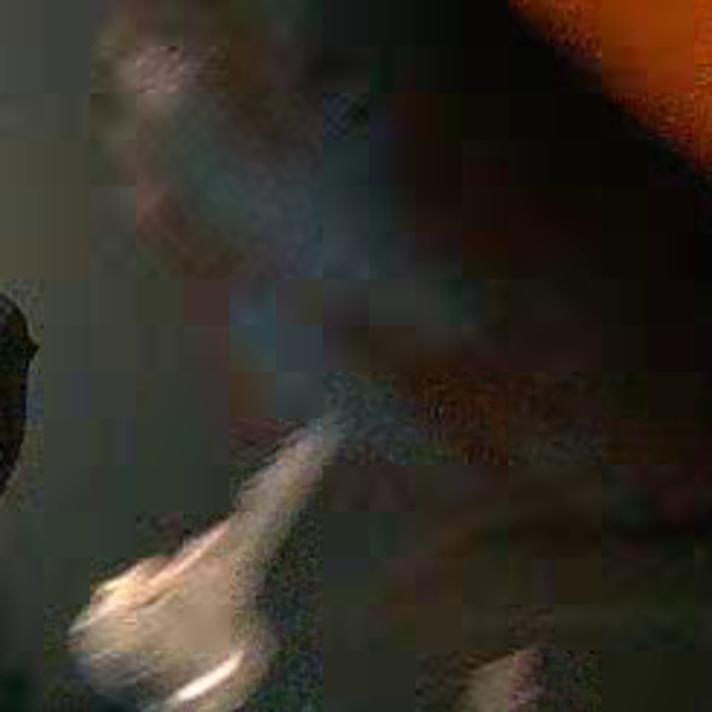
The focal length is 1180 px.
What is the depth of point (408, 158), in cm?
23.2
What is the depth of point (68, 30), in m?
0.223
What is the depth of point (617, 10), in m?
0.180
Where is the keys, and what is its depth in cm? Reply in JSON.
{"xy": [184, 617], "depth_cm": 19.3}
